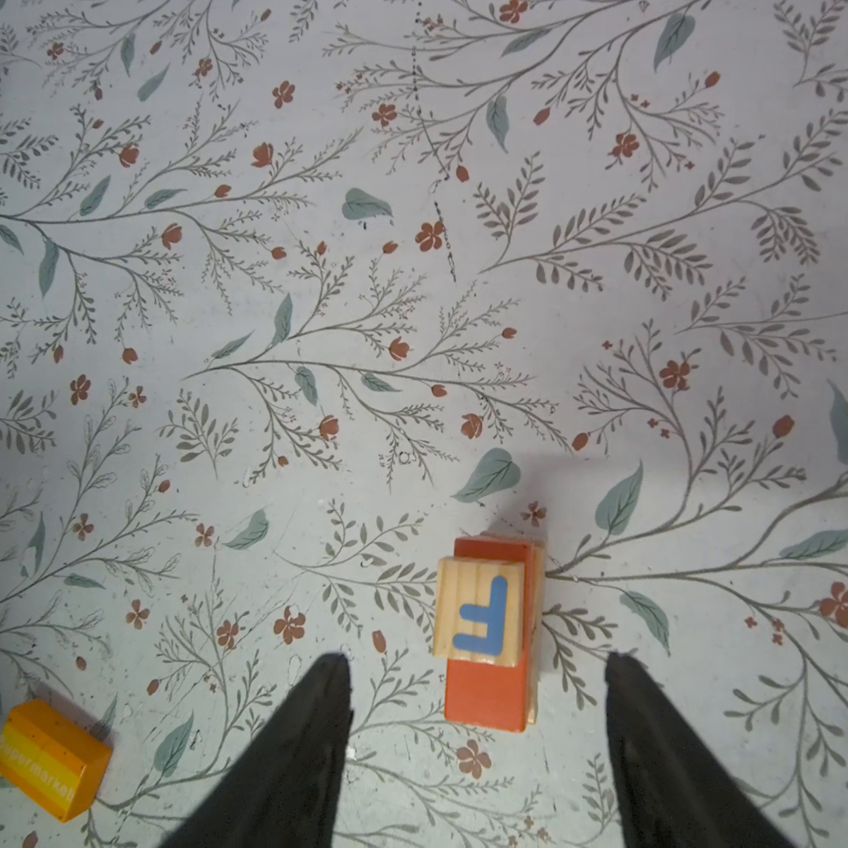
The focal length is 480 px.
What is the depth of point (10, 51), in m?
0.37
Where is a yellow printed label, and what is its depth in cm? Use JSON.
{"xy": [46, 772], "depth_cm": 23.7}
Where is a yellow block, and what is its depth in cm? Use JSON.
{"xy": [465, 575], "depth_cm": 16.1}
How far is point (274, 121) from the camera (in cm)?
29.5
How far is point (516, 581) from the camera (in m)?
0.16
